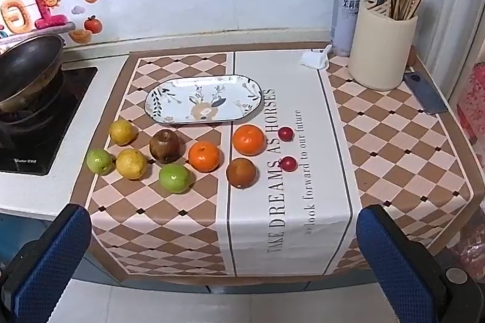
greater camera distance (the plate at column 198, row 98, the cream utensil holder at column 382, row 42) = The plate
